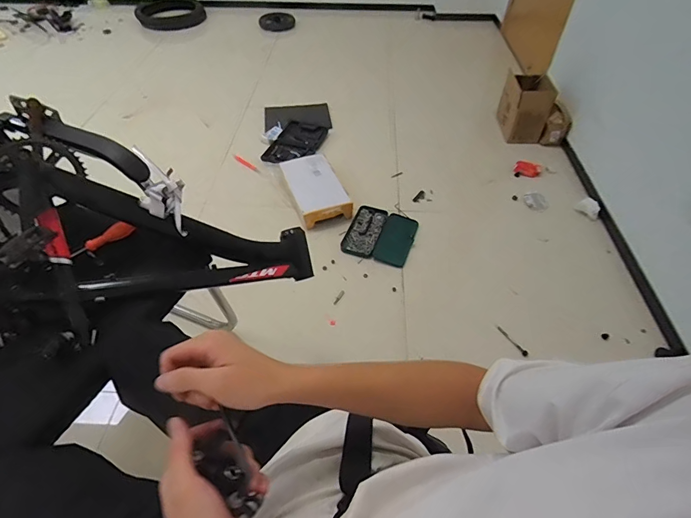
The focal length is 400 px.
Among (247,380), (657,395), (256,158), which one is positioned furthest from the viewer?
(256,158)

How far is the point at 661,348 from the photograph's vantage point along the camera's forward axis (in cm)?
117.5

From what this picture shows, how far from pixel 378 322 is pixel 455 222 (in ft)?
1.706

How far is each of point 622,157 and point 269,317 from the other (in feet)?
3.719

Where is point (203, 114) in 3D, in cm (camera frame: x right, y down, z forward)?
(-72.5, -74.0, 203.7)

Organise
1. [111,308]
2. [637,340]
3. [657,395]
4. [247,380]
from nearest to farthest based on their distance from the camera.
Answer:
[657,395] < [247,380] < [111,308] < [637,340]

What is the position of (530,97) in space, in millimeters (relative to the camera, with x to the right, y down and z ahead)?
(788, -688, 1689)

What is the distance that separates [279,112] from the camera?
1.997 m

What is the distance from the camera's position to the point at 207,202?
164.6 cm

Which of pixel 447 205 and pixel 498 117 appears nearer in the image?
pixel 447 205

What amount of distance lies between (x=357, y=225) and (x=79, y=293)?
3.230 feet

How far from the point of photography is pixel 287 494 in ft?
1.332

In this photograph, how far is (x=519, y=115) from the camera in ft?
5.812

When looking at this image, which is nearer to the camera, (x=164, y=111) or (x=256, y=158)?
(x=256, y=158)

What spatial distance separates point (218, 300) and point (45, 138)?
1.716 ft

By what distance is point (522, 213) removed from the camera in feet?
5.000

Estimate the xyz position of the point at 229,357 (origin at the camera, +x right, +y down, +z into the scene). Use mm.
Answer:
(-105, 90, 363)

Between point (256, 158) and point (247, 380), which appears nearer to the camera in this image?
point (247, 380)

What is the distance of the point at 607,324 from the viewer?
4.063ft

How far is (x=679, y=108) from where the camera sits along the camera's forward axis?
78.1 centimetres

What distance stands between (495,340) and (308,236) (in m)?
0.727

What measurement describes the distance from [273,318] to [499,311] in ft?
2.388

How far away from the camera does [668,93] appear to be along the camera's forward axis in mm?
760
